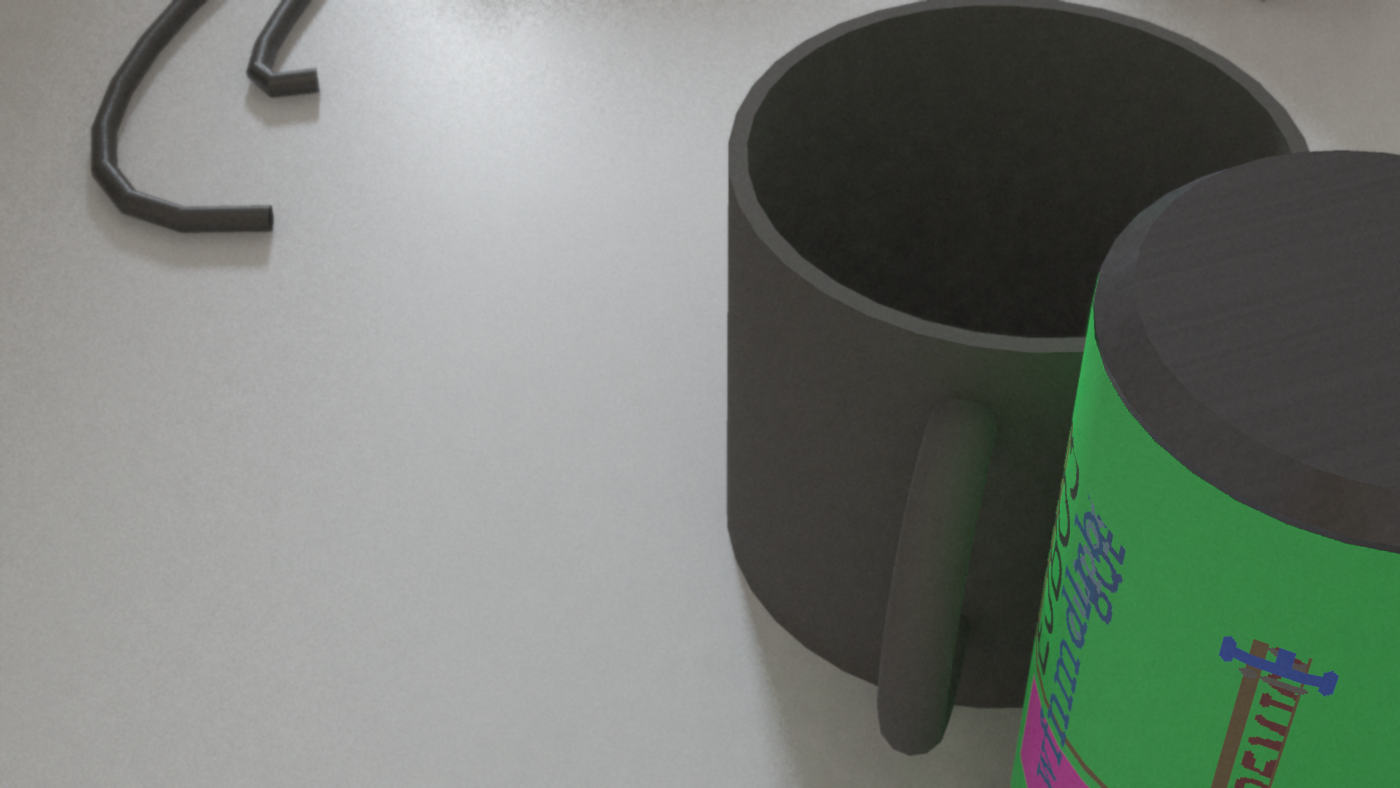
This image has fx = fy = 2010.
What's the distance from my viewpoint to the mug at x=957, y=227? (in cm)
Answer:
In camera coordinates, the mug at x=957, y=227 has a depth of 37.7 centimeters.
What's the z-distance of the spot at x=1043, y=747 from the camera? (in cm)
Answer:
Looking through the camera, the spot at x=1043, y=747 is about 26.9 centimeters away.
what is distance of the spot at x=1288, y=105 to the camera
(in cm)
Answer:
The spot at x=1288, y=105 appears at a camera distance of 45.9 centimeters.
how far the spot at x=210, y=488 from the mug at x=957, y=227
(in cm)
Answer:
The mug at x=957, y=227 lies at a distance from the spot at x=210, y=488 of about 14.7 centimeters.
